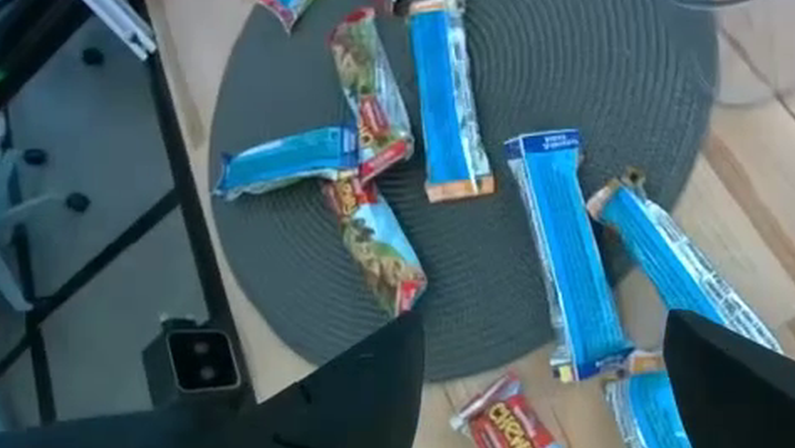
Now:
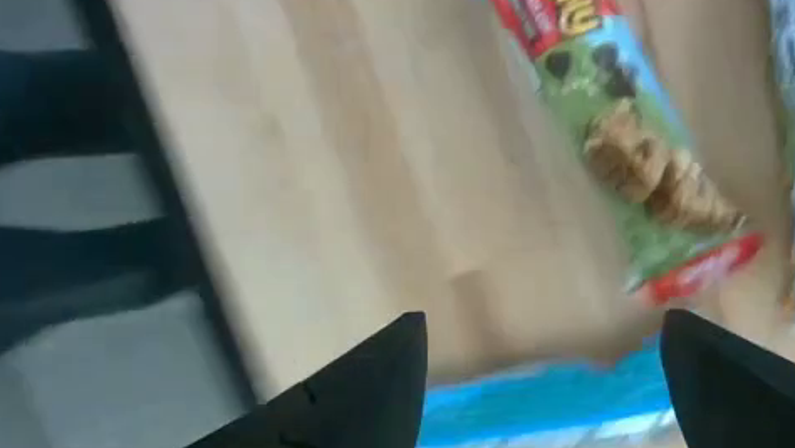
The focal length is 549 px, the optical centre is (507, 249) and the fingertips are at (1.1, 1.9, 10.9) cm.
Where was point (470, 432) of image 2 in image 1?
out of view
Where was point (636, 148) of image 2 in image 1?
out of view
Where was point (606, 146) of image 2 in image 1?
out of view
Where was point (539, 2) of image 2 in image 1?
[501, 445]
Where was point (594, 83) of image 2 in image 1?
out of view
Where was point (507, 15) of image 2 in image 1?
out of view
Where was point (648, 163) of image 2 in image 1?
out of view
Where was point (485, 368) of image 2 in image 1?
out of view
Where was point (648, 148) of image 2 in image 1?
out of view
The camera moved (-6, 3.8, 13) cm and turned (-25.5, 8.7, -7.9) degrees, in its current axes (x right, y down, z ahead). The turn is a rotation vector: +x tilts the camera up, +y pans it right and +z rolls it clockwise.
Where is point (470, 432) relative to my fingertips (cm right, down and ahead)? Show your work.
Match in image 1: out of view, so can't triangulate
Depth by eye: about 18.5 cm
Right of the camera = (x - centre x) * depth / focal length = (470 - 507) * 18.5 / 549 = -1.2 cm
Down from the camera = (y - centre y) * depth / focal length = (432 - 249) * 18.5 / 549 = 6.2 cm
Offset = (right, down, depth) - fingertips = (-1.2, 6.2, 18.5) - (1.1, 1.9, 10.9) = (-2.3, 4.3, 7.6) cm
Would the fingertips close on that exact spot? no
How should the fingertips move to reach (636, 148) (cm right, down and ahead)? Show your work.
Match in image 1: out of view, so can't triangulate
Depth by eye: about 15.5 cm
Right of the camera = (x - centre x) * depth / focal length = (636 - 507) * 15.5 / 549 = 3.6 cm
Down from the camera = (y - centre y) * depth / focal length = (148 - 249) * 15.5 / 549 = -2.9 cm
Offset = (right, down, depth) - fingertips = (3.6, -2.9, 15.5) - (1.1, 1.9, 10.9) = (2.5, -4.8, 4.6) cm
Would the fingertips close on that exact spot? no
